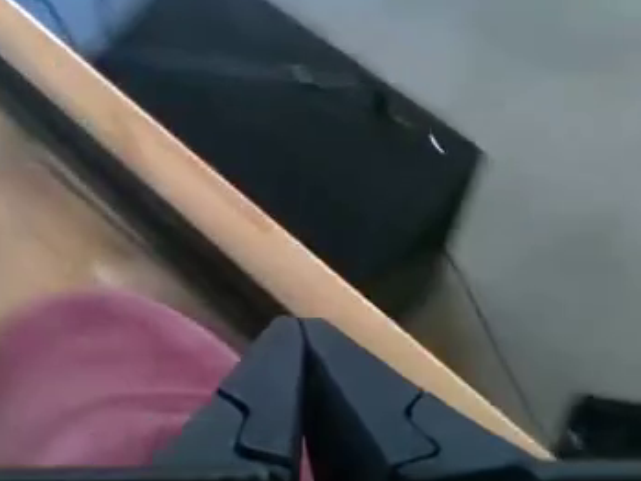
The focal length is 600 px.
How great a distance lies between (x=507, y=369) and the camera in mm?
1067

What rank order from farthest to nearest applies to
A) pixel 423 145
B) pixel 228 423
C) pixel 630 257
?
pixel 630 257
pixel 423 145
pixel 228 423

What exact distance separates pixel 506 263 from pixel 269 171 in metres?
0.597

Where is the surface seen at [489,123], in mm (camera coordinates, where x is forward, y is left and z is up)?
(1170, -313, 220)

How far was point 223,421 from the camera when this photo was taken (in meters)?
0.065

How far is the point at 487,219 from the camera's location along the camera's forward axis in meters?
1.124

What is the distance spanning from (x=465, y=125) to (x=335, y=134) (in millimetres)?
579

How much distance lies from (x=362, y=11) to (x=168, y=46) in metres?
0.656

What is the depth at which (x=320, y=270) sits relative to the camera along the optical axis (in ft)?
0.873

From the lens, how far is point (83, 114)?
0.291 metres

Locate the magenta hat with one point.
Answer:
[96,386]

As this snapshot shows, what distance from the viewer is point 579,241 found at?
3.603 ft

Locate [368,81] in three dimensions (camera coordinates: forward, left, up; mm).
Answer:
(675, -51, 177)

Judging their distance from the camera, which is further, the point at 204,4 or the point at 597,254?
the point at 597,254

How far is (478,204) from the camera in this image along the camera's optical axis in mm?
1132

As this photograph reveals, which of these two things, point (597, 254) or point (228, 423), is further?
point (597, 254)

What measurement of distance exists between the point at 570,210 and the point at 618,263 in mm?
118

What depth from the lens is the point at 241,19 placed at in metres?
0.719
